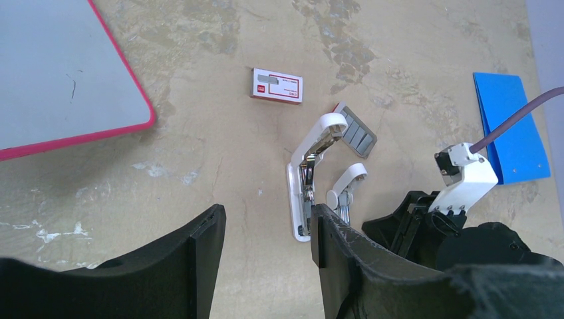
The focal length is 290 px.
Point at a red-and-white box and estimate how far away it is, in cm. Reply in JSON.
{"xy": [277, 86], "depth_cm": 37.2}
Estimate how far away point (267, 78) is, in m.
0.37
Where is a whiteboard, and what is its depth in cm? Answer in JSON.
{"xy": [75, 101], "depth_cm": 22.7}
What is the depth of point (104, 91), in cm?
26.0
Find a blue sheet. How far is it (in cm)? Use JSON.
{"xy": [517, 159], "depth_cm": 55.9}
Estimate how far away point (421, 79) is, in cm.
50.4
